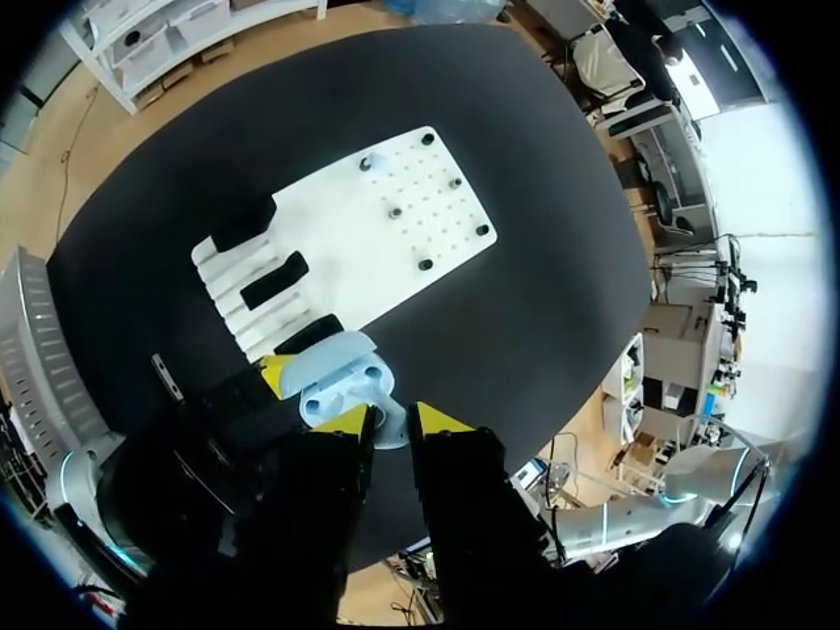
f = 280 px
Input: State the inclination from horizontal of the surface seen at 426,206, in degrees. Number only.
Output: 0
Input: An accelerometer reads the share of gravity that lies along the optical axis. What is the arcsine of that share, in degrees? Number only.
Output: 70
